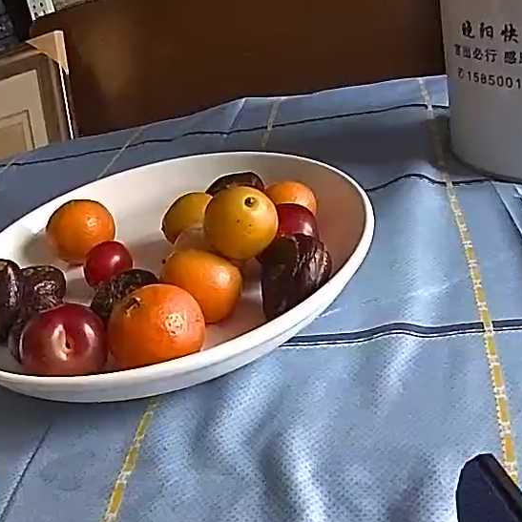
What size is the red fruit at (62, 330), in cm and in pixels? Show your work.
Actual size ≈ 3.2 cm
Edges: (62, 304), (62, 375)
Apparent size = 375 - 304 = 71 px
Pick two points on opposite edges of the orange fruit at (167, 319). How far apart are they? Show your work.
Actual size ≈ 4.3 cm
Edges: (107, 335), (201, 311)
Apparent size = sqrt((201 - 107)^2 + (335 - 311)^2) = 97 px
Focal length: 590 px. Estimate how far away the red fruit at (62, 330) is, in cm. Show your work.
Distance from the camera = focal length * actual size / apparent size = 590 * 3.2 / 71 = 26.6 cm
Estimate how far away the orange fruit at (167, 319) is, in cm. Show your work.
Distance from the camera = focal length * actual size / apparent size = 590 * 4.3 / 97 = 26.2 cm
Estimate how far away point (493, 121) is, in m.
0.368
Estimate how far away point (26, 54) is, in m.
1.146
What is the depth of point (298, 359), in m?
0.276
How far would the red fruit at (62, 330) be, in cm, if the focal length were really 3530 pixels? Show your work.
Distance from the camera = focal length * actual size / apparent size = 3530 * 3.2 / 71 = 159.1 cm
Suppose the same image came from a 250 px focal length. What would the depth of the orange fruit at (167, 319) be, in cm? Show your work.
Distance from the camera = focal length * actual size / apparent size = 250 * 4.3 / 97 = 11.1 cm
